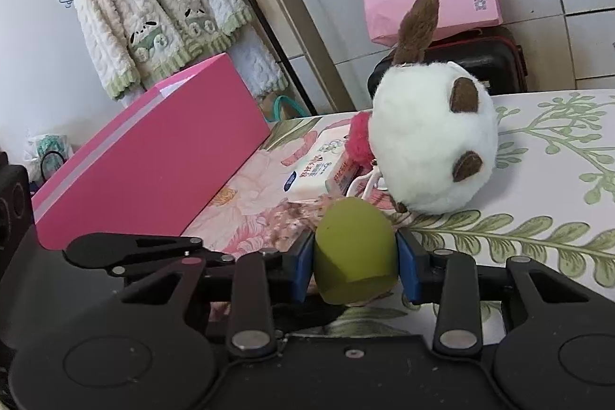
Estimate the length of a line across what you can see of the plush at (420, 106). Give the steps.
Actual span ≈ 6.5 cm
Edge pixels: (369, 126), (481, 84)
Span in the image = √((481 - 369)² + (126 - 84)²) = 120 px
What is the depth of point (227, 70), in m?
0.354
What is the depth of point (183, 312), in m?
0.063
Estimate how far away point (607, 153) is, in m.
0.177
